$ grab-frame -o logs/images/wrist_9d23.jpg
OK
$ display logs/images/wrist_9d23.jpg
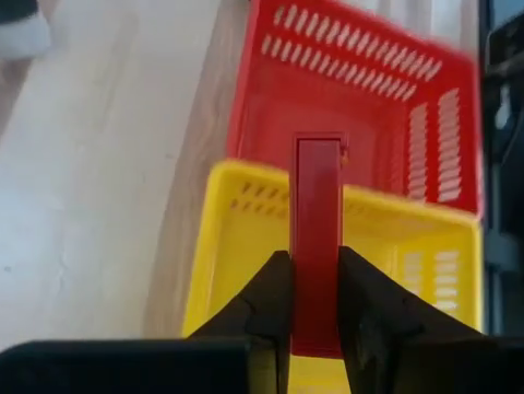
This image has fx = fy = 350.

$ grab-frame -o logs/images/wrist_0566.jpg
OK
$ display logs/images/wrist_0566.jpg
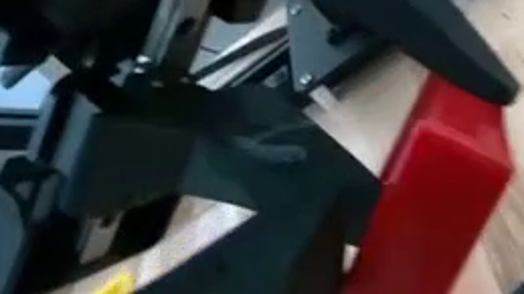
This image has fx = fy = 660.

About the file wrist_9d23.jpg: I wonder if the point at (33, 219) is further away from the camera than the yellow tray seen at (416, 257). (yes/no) No
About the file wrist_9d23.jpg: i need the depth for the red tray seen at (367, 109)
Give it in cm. 25.9cm
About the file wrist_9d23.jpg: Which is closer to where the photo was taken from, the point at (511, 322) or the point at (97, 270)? The point at (97, 270)
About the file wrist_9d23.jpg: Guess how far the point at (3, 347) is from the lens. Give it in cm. 17.0cm
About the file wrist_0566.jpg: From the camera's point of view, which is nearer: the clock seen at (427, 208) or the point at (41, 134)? The clock seen at (427, 208)
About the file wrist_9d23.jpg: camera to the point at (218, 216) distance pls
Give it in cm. 17.5cm
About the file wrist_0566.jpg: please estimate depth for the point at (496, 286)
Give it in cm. 25.2cm
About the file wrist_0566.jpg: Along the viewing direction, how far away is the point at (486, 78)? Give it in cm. 12.0cm
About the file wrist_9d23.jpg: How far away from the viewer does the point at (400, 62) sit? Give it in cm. 23.6cm
